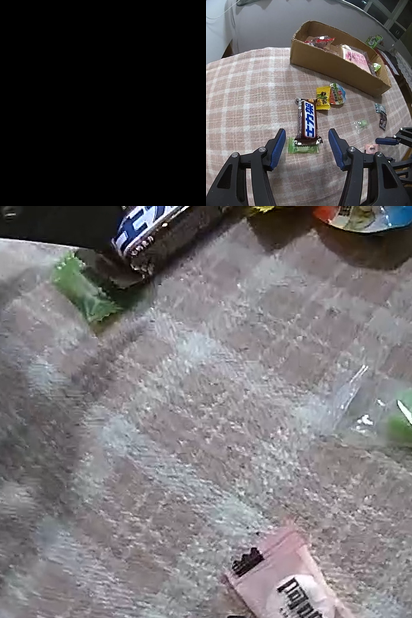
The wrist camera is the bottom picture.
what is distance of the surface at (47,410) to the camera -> about 17 cm
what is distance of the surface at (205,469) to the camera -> about 14 cm
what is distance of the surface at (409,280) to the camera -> about 15 cm
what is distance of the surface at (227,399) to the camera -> about 15 cm
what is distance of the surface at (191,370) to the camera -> about 16 cm
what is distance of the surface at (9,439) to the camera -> about 17 cm
